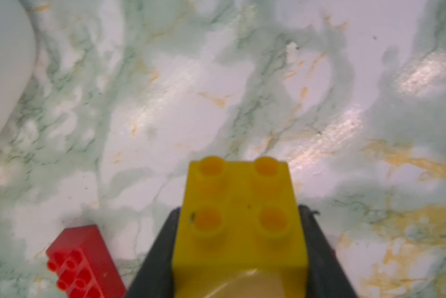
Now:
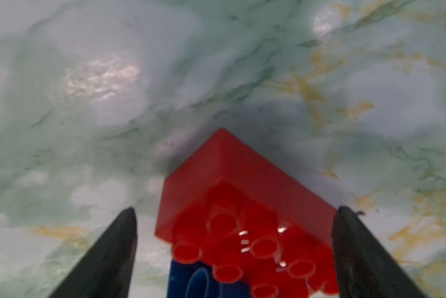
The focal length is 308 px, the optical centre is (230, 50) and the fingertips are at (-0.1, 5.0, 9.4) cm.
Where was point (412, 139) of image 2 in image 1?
[337, 193]
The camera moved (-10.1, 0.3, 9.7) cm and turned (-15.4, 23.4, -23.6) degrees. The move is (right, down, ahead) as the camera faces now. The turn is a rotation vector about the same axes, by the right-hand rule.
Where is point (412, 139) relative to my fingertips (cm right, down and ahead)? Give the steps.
In image 1: (337, 193)
Lens distortion: small
Without the rotation = (337, 193) rotated by (15.4, -23.4, 23.6) degrees = (164, 103)
Parallax in x = 164 - 412 = -248 px
Pixels from centre = 164 - 230 = -66 px
Depth = (focal length * move right - pixels from centre * move ahead) / parallax = (308 * (-10.1) - (-66) * 9.7) / (-248) = (-3110.8 - (-640.2)) / (-248) = -2470.6 / (-248) = 10.0 cm
Right of the camera: about 5.9 cm
Down from the camera: about 2.7 cm
Offset = (right, down, depth) - fingertips = (5.9, 2.7, 10.0) - (-0.1, 5.0, 9.4) = (6.0, -2.3, 0.6) cm
Between the fingers? no
